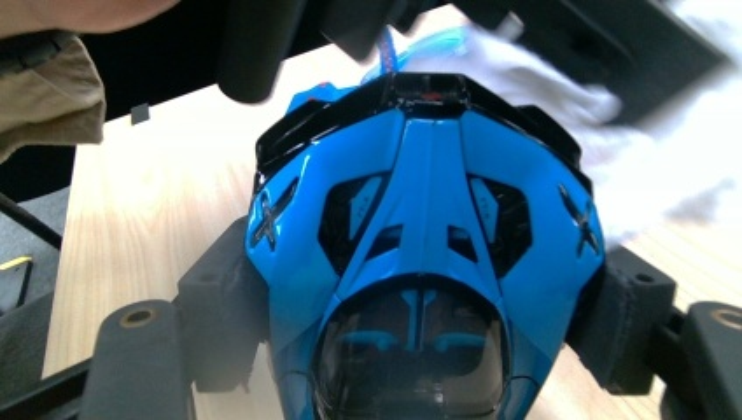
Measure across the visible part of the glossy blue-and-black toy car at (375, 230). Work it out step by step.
True span ≈ 6.6 cm
Edges: (247, 230), (601, 230)
Span in the image = 601 - 247 = 354 px
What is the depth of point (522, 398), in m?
0.08
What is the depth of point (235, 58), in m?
0.14
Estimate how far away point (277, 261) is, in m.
0.07
